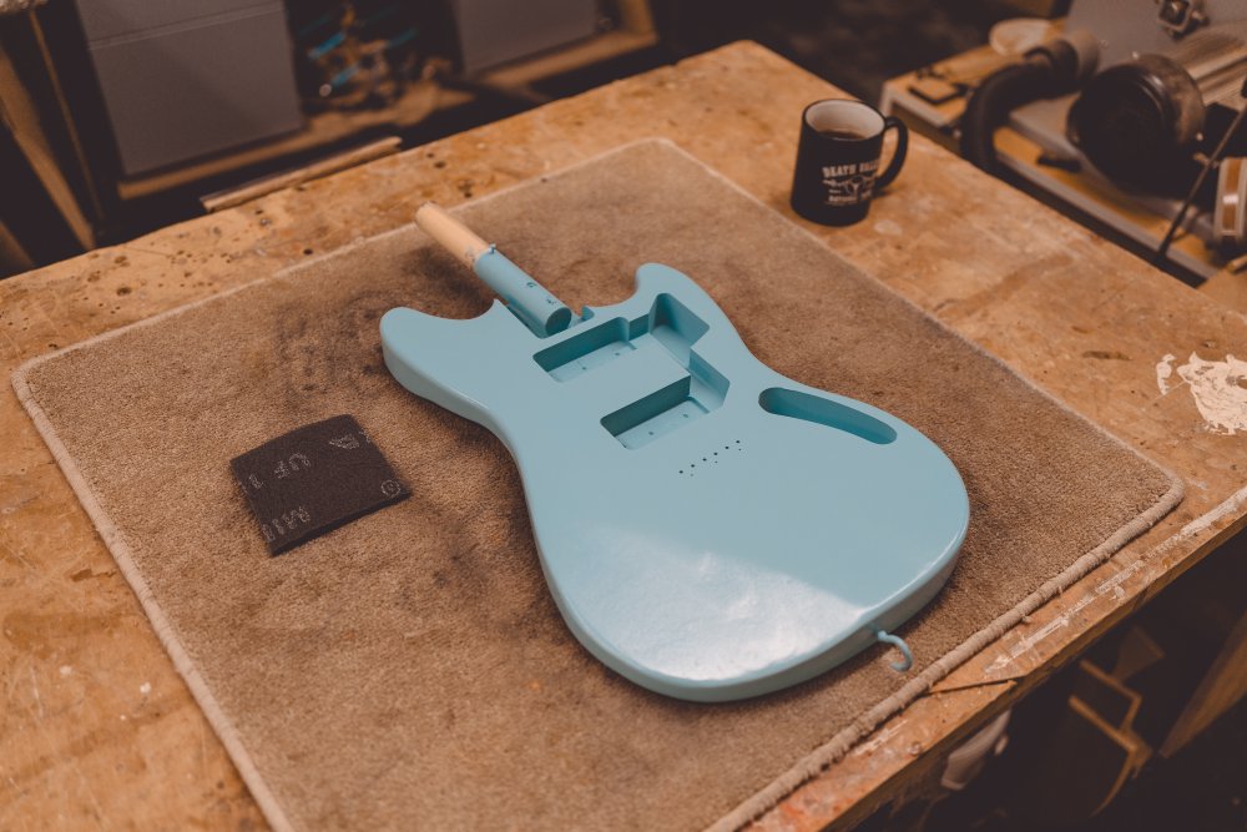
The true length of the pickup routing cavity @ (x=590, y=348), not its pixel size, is 88 millimetres.
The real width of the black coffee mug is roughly 113 millimetres.
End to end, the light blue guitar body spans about 418 millimetres.
